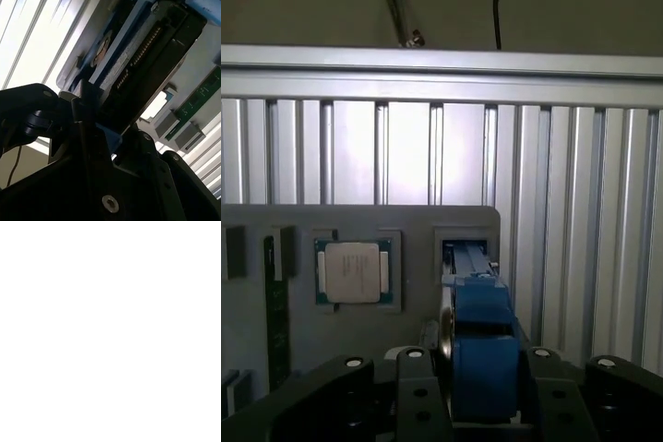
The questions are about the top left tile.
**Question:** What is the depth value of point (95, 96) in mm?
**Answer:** 124 millimetres

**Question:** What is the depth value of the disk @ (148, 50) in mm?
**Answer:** 94 millimetres

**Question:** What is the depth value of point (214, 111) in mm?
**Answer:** 291 millimetres

